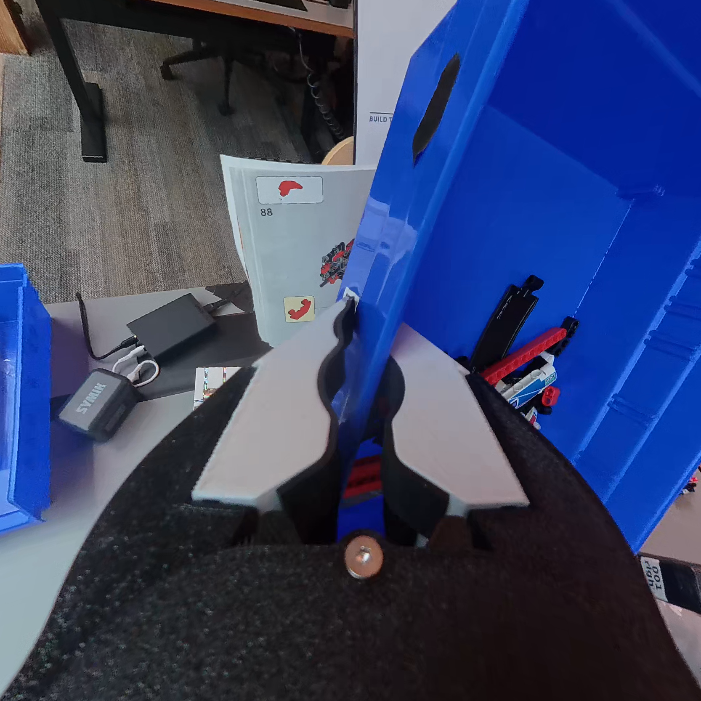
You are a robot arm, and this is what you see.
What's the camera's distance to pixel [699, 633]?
Roughly 418 millimetres
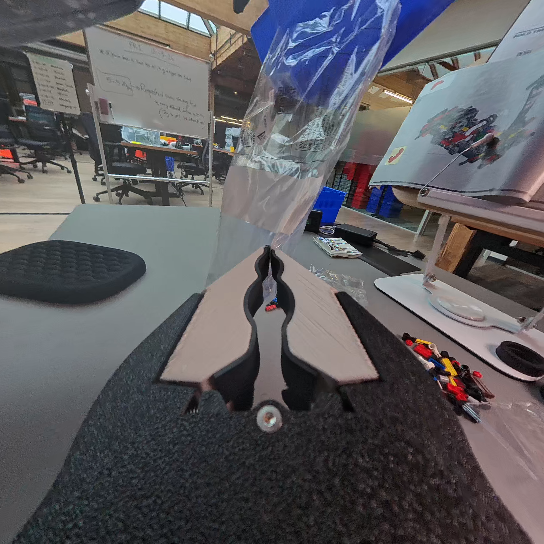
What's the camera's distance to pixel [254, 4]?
Roughly 4278 millimetres
